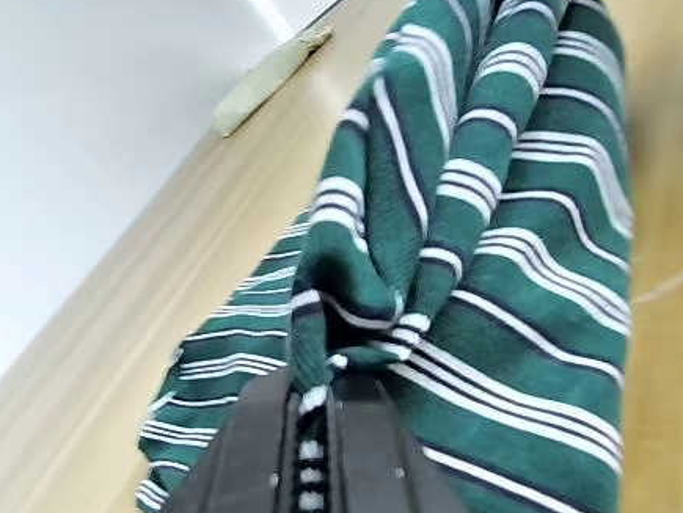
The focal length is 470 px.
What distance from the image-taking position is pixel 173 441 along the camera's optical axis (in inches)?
7.54

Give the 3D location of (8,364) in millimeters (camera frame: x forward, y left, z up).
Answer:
(569, 428, -138)

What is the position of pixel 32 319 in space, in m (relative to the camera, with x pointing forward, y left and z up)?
(0.602, 0.414, -0.082)

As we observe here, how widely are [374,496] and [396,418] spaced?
0.051 feet

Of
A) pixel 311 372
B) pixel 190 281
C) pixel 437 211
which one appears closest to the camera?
pixel 311 372

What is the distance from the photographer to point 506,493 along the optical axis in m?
0.092

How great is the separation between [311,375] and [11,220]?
67.8 cm

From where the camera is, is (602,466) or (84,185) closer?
(602,466)

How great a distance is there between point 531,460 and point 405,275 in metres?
0.046

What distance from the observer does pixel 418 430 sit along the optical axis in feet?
0.331

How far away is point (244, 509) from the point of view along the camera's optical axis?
2.27 inches

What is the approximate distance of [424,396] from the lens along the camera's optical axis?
0.106m

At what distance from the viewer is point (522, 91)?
13.1 cm

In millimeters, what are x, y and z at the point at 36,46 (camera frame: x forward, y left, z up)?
(672, 422, 289)

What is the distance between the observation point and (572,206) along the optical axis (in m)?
0.134

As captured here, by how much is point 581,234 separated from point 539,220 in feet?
0.040

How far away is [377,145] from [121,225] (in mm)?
702

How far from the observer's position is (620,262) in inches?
5.31

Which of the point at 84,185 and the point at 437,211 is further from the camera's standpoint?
the point at 84,185

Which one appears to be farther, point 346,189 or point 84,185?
point 84,185

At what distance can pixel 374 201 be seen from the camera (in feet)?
0.342

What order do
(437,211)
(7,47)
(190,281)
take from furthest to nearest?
(7,47) → (190,281) → (437,211)

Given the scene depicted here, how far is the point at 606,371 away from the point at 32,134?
744mm
